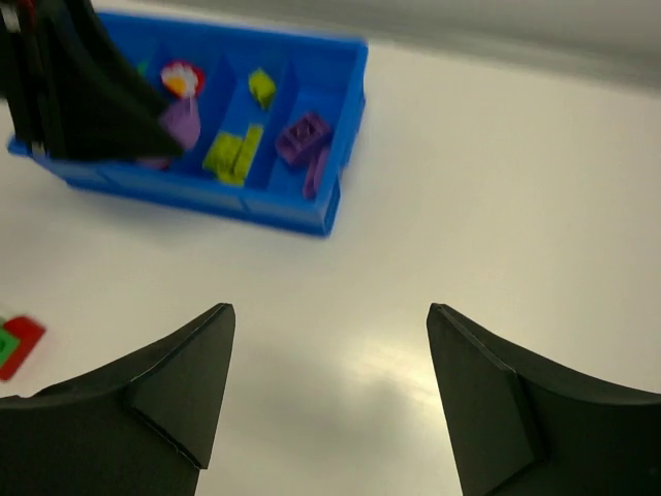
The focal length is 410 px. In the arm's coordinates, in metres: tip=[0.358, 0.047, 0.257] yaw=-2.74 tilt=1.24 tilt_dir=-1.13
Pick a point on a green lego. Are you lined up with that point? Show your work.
Green lego: pixel (262, 87)
Going straight down, the gripper lands at: (359, 377)
Gap right in the image ≈ -0.103 m
Gap up in the image ≈ 0.318 m
Image right, in the arm's axes = (cos(yaw), sin(yaw)) = (cos(-2.74), sin(-2.74)) = (-0.920, -0.391)
Image up, in the arm's axes = (-sin(yaw), cos(yaw)) = (0.391, -0.920)
Move = gap right × image right + gap up × image up = -0.103 × (-0.920, -0.391) + 0.318 × (0.391, -0.920) = (0.219, -0.252) m
New position = tip + move = (0.358, 0.047) + (0.219, -0.252) = (0.577, -0.205) m
Distance to move = √(0.219² + (-0.252)²) = 0.334 m
Lined up (within 0.02 m)? 0.334 ≥ 0.02, so no
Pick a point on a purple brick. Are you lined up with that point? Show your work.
Purple brick: pixel (300, 144)
Going straight down, the gripper lands at: (359, 377)
Gap right in the image ≈ -0.057 m
Gap up in the image ≈ 0.235 m
Image right, in the arm's axes = (cos(yaw), sin(yaw)) = (cos(-2.74), sin(-2.74)) = (-0.920, -0.391)
Image up, in the arm's axes = (-sin(yaw), cos(yaw)) = (0.391, -0.920)
Move = gap right × image right + gap up × image up = -0.057 × (-0.920, -0.391) + 0.235 × (0.391, -0.920) = (0.144, -0.194) m
New position = tip + move = (0.358, 0.047) + (0.144, -0.194) = (0.502, -0.147) m
Distance to move = √(0.144² + (-0.194)²) = 0.242 m
Lined up (within 0.02 m)? 0.242 ≥ 0.02, so no
